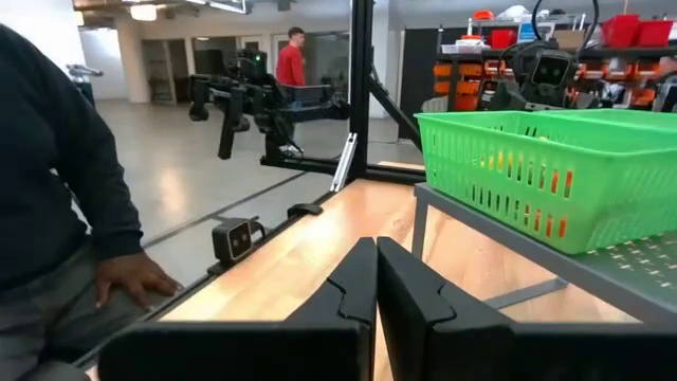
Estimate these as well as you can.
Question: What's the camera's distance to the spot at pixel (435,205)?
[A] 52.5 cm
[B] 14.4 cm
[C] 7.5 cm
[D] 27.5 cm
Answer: D

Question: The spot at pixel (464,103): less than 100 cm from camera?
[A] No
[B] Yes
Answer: A

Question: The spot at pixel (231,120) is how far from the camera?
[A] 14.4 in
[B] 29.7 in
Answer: B

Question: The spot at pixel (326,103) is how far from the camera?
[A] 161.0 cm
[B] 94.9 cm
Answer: B

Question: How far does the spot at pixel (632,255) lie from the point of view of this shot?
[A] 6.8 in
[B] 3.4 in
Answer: A

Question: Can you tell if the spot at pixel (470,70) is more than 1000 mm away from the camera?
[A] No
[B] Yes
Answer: B

